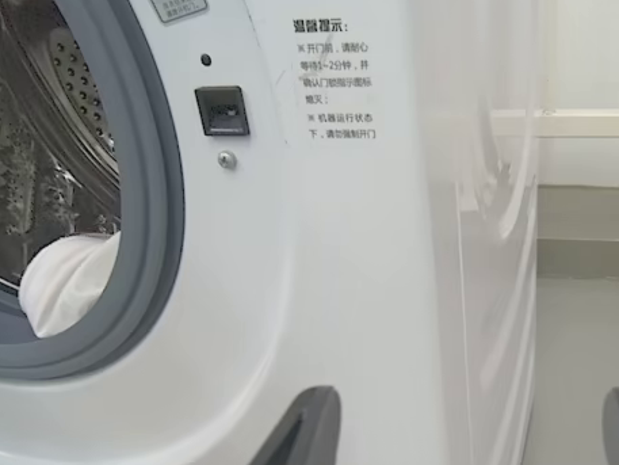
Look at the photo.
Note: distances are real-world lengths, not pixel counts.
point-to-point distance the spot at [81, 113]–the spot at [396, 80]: 64.7cm.
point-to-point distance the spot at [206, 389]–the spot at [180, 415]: 3.3cm.
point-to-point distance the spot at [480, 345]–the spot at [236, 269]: 15.5cm.
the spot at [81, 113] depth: 84.8cm.
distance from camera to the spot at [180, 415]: 42.3cm.
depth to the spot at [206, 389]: 40.5cm.
